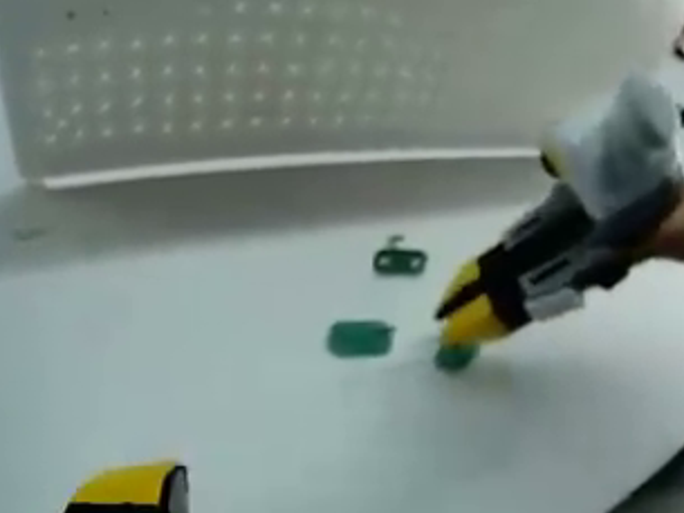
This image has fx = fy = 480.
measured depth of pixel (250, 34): 13.2 inches
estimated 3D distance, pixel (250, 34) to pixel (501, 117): 11.5 inches
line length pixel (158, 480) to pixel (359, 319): 10.2 inches
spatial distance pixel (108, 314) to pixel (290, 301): 5.3 inches
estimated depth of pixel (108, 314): 12.1 inches
